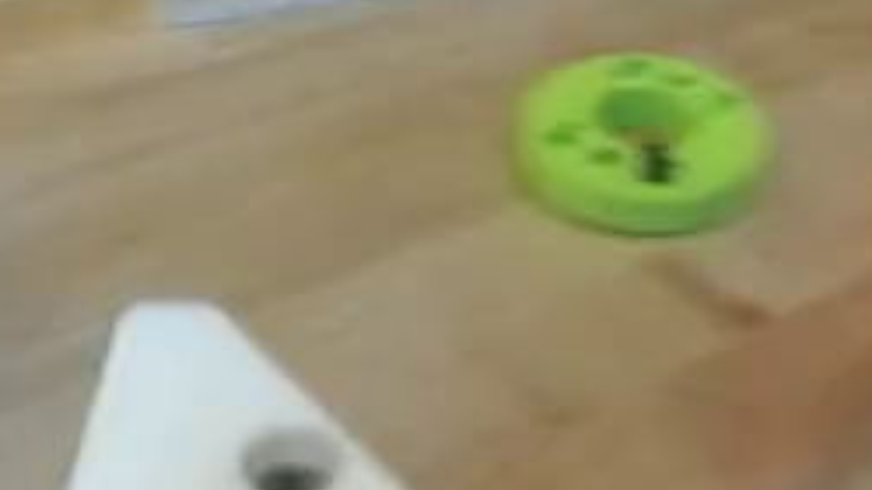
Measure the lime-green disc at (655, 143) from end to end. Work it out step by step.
Real span: about 8.9 cm
Endpoints: (516, 143), (768, 143)
Span in pixels = 768 - 516 = 252 px
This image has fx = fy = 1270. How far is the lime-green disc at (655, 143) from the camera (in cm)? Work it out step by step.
Depth = focal length * real span / span in pixels = 1270 * 8.9 / 252 = 44.9 cm
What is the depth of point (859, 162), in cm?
47.5
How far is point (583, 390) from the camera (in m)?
0.381
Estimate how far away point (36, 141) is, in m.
0.467
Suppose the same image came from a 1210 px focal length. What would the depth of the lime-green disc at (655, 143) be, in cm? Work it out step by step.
Depth = focal length * real span / span in pixels = 1210 * 8.9 / 252 = 42.7 cm
